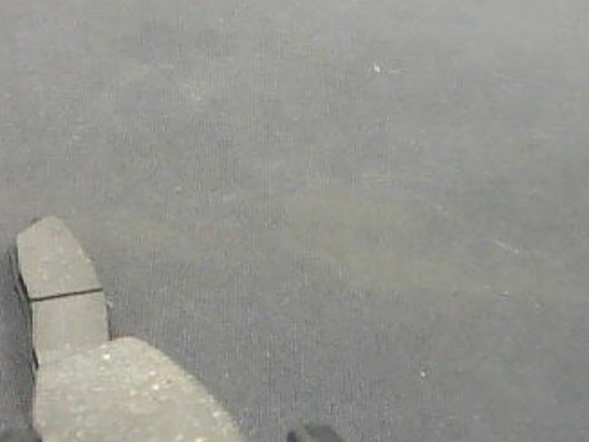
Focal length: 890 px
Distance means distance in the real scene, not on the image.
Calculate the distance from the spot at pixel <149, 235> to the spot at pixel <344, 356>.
~11.1 centimeters
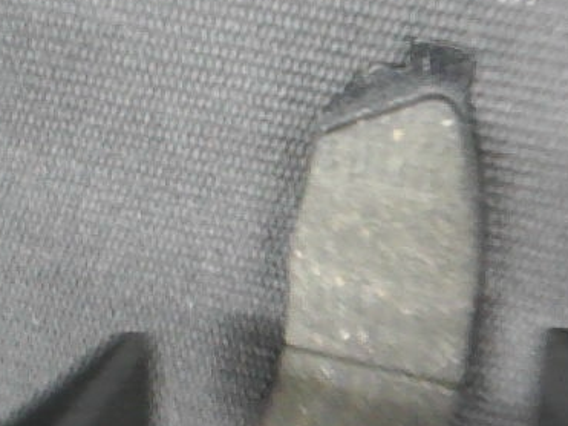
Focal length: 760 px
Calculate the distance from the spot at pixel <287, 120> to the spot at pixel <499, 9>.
~4.6 centimeters
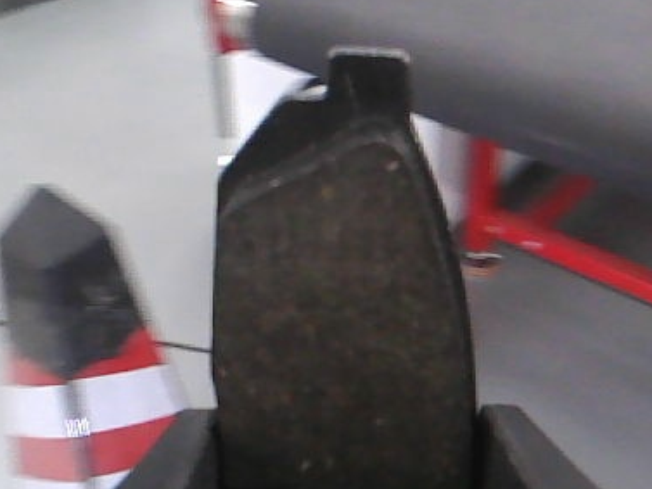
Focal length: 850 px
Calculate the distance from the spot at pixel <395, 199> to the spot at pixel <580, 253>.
~169.5 centimeters
